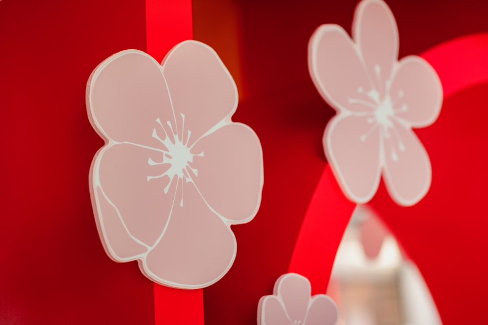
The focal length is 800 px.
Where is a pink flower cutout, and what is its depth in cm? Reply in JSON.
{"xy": [171, 163], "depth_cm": 94.5}
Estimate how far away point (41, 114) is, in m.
0.941
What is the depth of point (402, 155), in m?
1.270
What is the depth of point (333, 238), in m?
1.189
